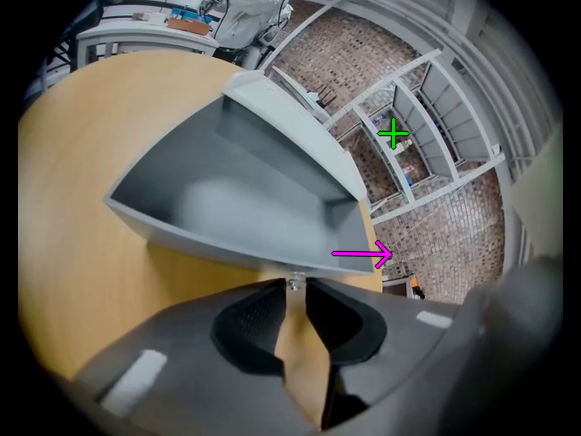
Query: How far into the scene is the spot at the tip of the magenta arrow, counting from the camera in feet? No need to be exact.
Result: 5
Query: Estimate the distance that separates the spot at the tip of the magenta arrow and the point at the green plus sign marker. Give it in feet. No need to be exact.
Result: 5
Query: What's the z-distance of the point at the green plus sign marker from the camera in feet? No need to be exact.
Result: 3
